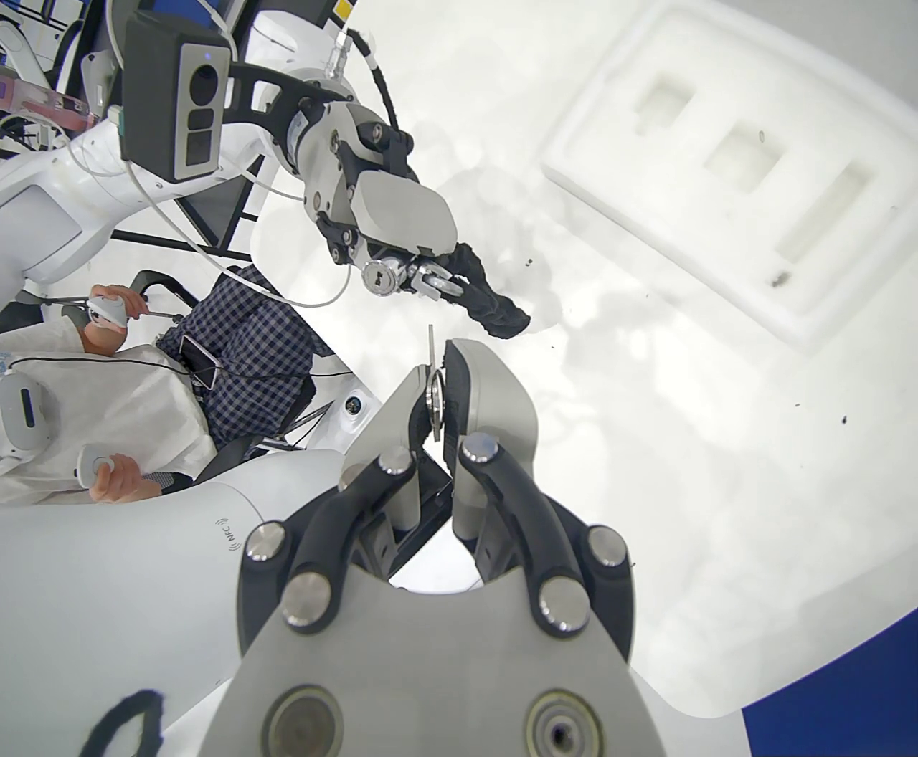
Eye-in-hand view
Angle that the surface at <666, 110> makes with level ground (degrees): 1°
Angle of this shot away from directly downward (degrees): 26°
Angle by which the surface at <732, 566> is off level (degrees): 0°
